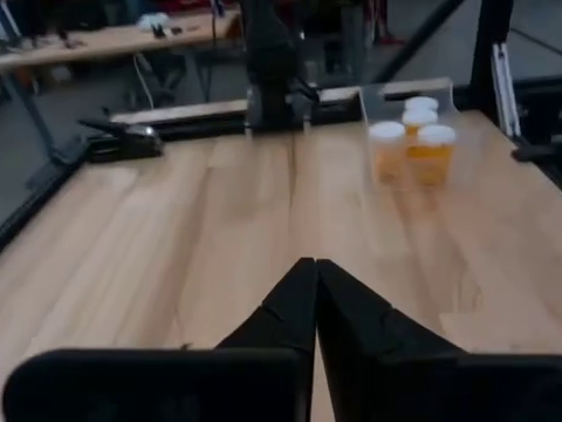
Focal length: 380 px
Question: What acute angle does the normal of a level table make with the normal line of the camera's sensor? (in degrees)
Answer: roughly 54°

